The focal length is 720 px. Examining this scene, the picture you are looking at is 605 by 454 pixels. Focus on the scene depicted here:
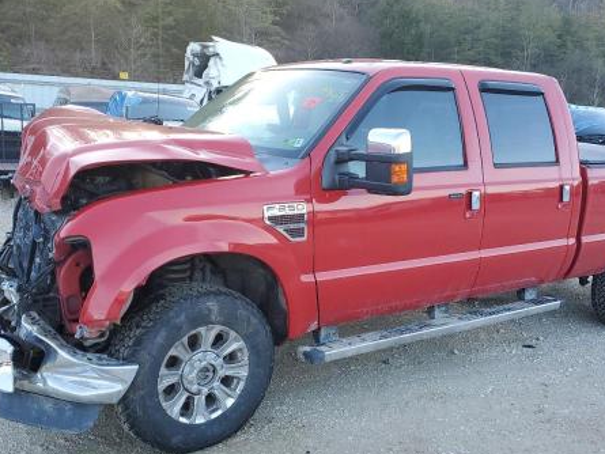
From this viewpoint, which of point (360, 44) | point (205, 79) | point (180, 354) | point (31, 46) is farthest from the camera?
point (360, 44)

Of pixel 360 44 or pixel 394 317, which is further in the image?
pixel 360 44

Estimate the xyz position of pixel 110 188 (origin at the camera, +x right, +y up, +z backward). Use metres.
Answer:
(-0.95, 0.19, -3.64)

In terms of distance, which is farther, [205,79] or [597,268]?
[205,79]

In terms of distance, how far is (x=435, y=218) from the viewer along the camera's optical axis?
4335 millimetres

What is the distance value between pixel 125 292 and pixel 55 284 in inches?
21.6

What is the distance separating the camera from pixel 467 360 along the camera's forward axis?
506cm

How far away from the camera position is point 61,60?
45.1m

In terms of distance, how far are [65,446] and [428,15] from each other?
6196 cm

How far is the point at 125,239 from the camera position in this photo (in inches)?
129

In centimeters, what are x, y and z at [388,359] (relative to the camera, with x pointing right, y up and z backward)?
(60, -93, -502)

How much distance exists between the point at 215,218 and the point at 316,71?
147 cm

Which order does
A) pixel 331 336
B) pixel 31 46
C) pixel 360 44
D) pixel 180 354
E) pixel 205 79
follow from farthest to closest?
pixel 360 44 → pixel 31 46 → pixel 205 79 → pixel 331 336 → pixel 180 354

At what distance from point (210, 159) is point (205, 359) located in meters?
0.98

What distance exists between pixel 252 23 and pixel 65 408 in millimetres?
51244

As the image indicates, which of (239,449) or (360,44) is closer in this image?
(239,449)

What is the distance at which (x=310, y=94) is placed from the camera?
4.33 metres

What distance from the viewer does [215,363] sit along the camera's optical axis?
3583mm

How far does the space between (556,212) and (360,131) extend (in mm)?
1803

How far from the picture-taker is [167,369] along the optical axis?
349 cm

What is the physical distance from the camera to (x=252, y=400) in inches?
147

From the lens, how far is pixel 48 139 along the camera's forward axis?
3664mm

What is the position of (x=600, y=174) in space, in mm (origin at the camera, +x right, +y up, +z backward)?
(2232, 394, -5342)
